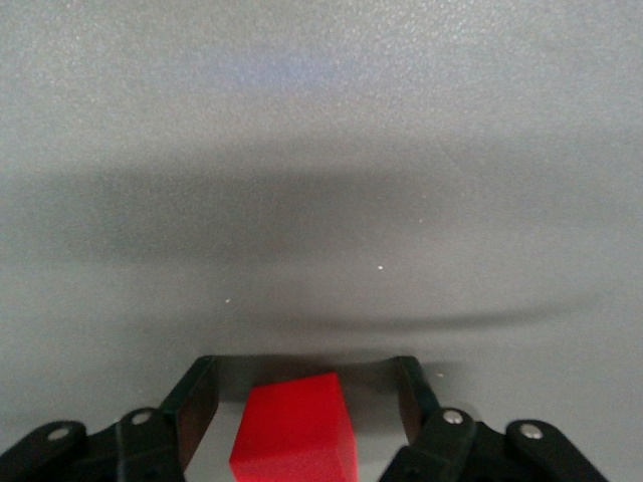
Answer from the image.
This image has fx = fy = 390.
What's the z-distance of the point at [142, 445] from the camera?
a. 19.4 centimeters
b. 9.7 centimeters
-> b.
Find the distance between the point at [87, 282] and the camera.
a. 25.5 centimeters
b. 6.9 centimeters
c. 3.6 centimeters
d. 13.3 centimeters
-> d.
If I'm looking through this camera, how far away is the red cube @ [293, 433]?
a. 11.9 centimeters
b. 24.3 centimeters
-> a.
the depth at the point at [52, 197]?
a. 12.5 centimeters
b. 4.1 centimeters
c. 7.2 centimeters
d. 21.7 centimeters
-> a.
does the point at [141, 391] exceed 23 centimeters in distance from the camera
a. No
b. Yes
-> a.
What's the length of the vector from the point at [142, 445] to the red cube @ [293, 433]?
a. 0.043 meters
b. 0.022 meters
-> a.
